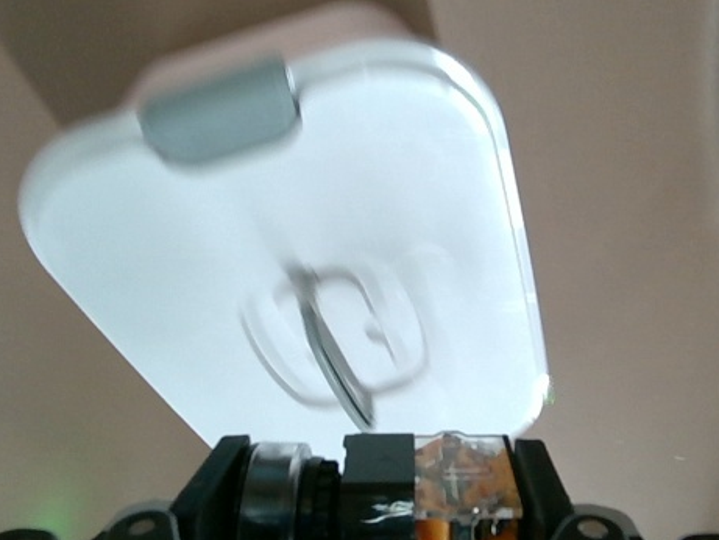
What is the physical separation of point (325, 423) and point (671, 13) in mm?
374

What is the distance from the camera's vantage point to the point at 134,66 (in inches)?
15.62

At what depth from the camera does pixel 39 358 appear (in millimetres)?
561

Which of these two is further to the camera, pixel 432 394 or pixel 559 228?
pixel 559 228

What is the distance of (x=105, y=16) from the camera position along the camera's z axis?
37.5 cm

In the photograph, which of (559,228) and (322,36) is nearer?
(322,36)

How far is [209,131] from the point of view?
257mm

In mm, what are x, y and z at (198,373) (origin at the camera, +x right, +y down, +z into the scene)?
(-95, 62, 373)

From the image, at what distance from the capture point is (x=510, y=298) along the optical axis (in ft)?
1.163

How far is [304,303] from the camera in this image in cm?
34.0

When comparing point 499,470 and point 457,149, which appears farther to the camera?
point 457,149

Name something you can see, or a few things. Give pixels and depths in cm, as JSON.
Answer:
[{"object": "box lid", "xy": [276, 234], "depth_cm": 30.4}]

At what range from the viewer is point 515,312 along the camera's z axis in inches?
14.27

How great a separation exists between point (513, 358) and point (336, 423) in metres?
0.129

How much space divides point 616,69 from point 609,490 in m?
0.673

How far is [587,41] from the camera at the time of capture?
40.8 centimetres

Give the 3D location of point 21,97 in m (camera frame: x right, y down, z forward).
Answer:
(-0.215, -0.111, 0.405)

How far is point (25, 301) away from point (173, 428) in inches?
8.11
